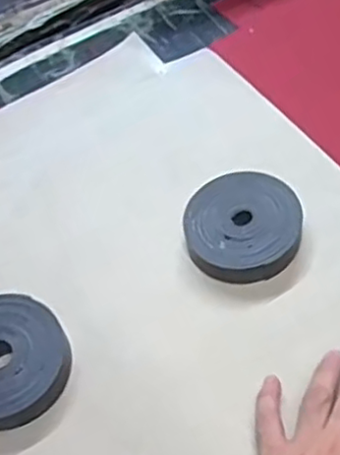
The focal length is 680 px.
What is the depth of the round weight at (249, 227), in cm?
56.9
